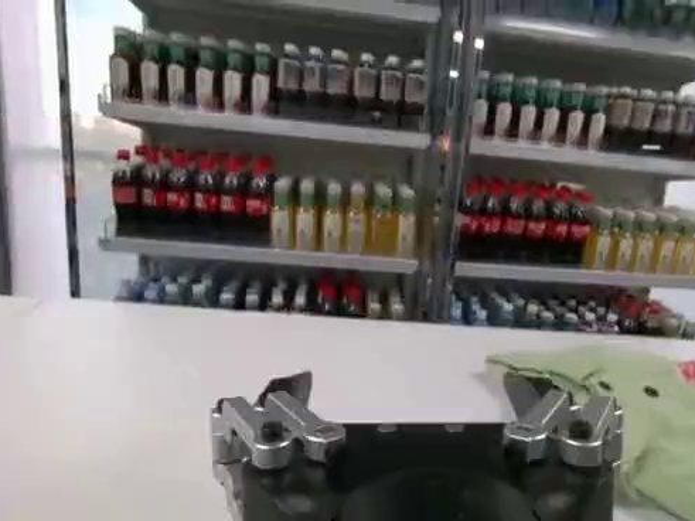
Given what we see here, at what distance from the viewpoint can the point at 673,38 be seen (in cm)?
137.6

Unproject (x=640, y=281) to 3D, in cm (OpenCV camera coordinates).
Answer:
(93.3, 6.5, 141.0)

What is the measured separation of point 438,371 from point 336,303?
906 millimetres

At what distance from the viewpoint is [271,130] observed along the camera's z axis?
4.283 ft

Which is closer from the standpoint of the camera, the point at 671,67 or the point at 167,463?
the point at 167,463

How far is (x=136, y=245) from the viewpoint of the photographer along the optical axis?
1.341 m

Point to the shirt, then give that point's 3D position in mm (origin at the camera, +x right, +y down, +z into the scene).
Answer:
(667,431), at (276, 147, 378)

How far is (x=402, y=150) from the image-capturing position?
5.243 ft

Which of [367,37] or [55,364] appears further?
[367,37]

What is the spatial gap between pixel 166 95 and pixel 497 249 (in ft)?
3.471

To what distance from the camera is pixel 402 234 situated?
138.2 centimetres

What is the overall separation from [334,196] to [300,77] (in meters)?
0.342

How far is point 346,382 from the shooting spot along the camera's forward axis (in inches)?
19.19

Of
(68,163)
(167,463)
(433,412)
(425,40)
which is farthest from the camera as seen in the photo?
(425,40)

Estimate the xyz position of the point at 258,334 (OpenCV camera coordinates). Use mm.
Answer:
(-110, 93, 592)

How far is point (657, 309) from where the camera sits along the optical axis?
151.9 centimetres

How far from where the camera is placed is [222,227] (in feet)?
4.522

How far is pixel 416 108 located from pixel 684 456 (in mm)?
1178
